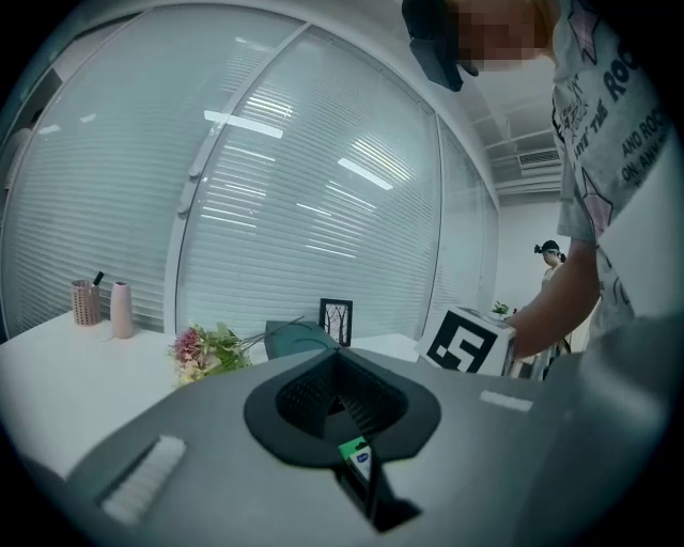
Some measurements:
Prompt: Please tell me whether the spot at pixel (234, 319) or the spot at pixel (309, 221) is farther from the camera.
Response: The spot at pixel (309, 221).

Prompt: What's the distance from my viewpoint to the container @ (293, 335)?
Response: 363 mm.

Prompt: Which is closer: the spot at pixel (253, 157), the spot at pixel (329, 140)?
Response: The spot at pixel (253, 157).

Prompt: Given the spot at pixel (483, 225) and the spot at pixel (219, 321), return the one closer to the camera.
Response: The spot at pixel (219, 321).

